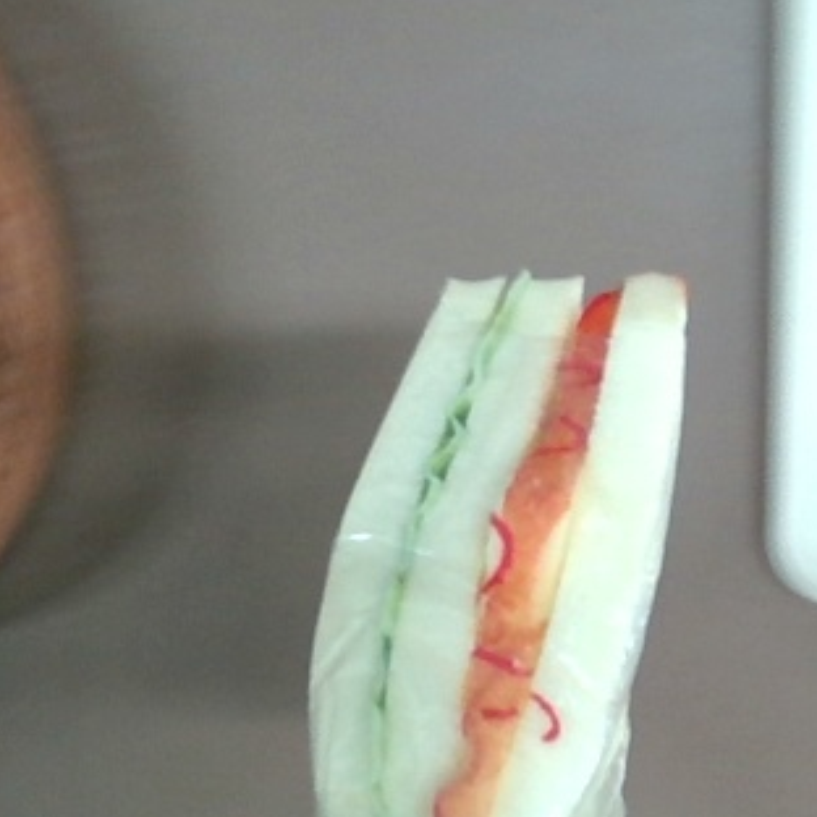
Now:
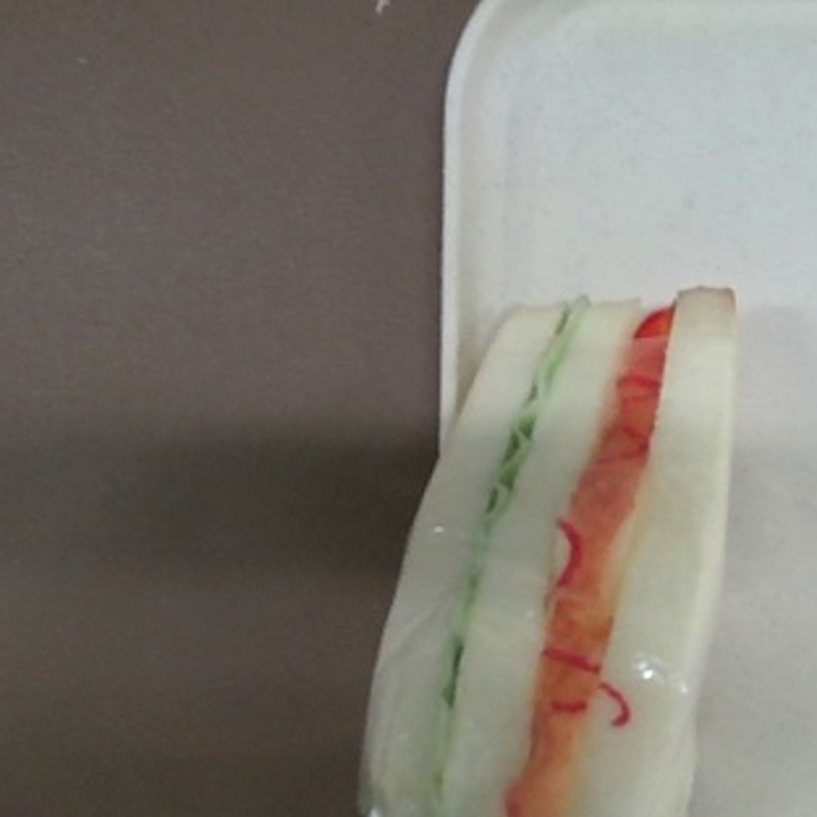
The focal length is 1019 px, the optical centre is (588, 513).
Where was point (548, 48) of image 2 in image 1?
out of view
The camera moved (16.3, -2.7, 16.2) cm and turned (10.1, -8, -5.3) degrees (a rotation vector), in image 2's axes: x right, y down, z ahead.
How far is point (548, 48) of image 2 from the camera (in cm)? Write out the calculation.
Same point in image 1: out of view, so can't triangulate
Depth by eye ≈ 20.7 cm
